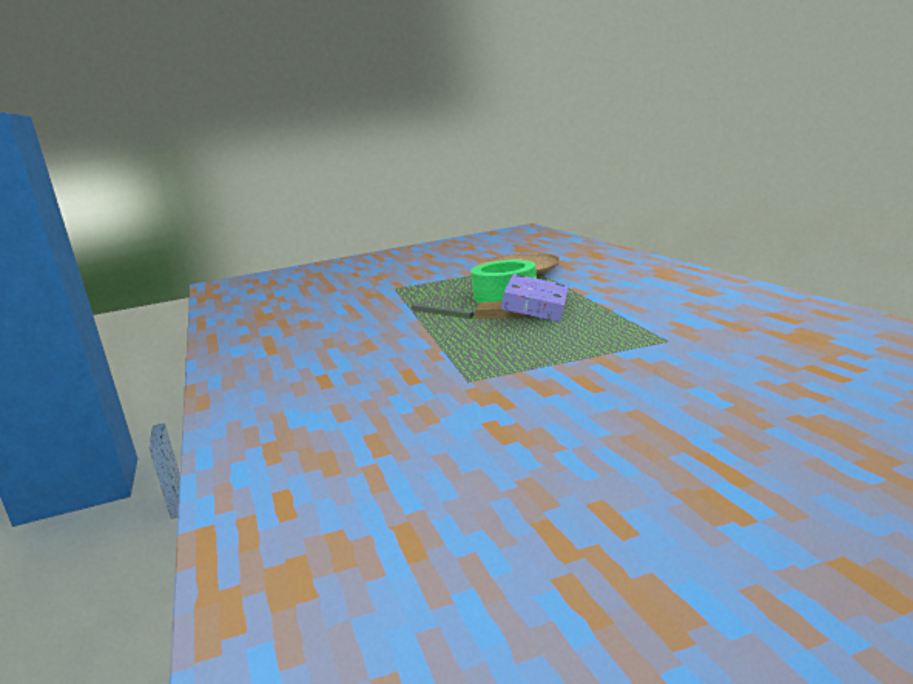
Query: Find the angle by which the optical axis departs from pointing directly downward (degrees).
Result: about 71 degrees
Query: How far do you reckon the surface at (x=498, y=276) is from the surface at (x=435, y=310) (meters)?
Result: about 0.117 m
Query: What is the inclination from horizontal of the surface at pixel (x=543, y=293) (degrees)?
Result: about 15 degrees
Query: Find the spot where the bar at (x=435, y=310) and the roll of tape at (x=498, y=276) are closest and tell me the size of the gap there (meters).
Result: about 0.070 m
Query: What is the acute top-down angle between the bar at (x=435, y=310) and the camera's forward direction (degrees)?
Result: about 46 degrees
